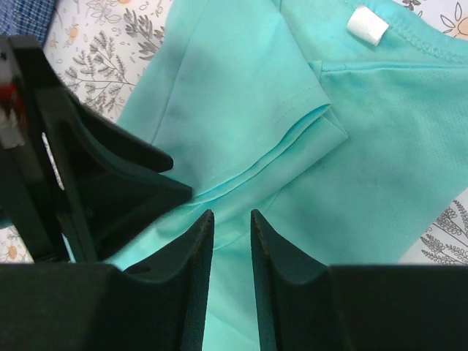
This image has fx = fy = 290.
<question>What's the approach distance from the fingertips to the cloth located at (23, 17), in cm? Number only.</question>
<answer>26.5</answer>
<question>State whether the cloth located at (23, 17) appears left or right of the gripper.</question>
<answer>left</answer>
